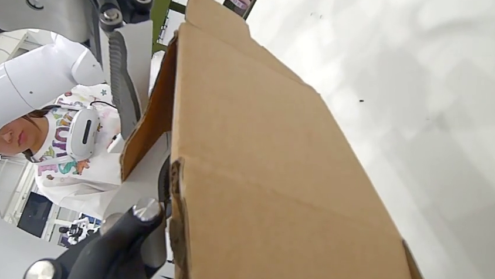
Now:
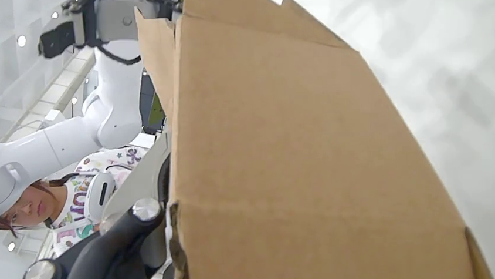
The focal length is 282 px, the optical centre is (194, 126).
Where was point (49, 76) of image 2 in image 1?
out of view
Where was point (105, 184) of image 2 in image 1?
[89, 121]
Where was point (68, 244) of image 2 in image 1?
[51, 179]
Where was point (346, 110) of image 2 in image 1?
moved
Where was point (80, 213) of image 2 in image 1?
[62, 149]
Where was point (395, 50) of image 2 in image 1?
[483, 69]
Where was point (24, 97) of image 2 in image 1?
hidden
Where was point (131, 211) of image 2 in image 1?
on the gripper
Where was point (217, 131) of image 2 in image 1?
moved
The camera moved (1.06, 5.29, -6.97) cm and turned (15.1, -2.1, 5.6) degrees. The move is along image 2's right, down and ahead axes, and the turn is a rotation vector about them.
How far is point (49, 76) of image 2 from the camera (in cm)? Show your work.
Same point in image 1: out of view, so can't triangulate
Depth by eye ~ 643.0 cm
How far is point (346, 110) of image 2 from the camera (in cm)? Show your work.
Same point in image 1: it moved, so can't triangulate
Depth by eye ~ 8.1 cm
